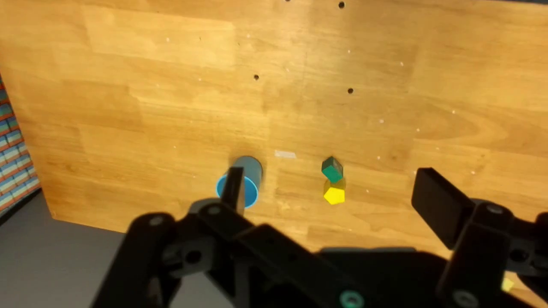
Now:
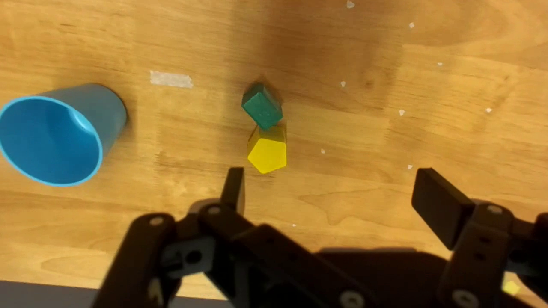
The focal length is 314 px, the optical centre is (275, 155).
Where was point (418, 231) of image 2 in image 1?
[432, 239]
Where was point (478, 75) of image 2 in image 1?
[463, 154]
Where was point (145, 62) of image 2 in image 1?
[273, 146]
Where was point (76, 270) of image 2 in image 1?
hidden
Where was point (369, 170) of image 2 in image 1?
[397, 202]
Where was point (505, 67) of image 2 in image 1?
[481, 150]
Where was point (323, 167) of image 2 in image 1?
[368, 199]
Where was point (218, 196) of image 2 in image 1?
[307, 211]
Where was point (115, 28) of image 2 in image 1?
[259, 131]
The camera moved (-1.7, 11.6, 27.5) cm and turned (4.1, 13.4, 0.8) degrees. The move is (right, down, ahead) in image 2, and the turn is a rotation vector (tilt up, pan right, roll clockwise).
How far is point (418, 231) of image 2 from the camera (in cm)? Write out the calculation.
Same point in image 1: (432, 239)
Lens distortion: small
Without the rotation = (432, 239) rotated by (-4.1, -13.4, -0.8) degrees = (352, 254)
Parallax in x = 352 - 418 = -66 px
Pixels from centre = 352 - 275 = 77 px
Depth = (focal length * move right - pixels from centre * move ahead) / parallax = (314 * (-1.7) - 77 * 27.5) / (-66) = (-533.8 - 2117.5) / (-66) = -2651.3 / (-66) = 40.2 cm
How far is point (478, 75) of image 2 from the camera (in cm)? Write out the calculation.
Same point in image 1: (463, 154)
Lens distortion: small
Without the rotation = (463, 154) rotated by (-4.1, -13.4, -0.8) degrees = (374, 174)
Parallax in x = 374 - 478 = -104 px
Pixels from centre = 374 - 275 = 99 px
Depth = (focal length * move right - pixels from centre * move ahead) / parallax = (314 * (-1.7) - 99 * 27.5) / (-104) = (-533.8 - 2722.5) / (-104) = -3256.3 / (-104) = 31.3 cm
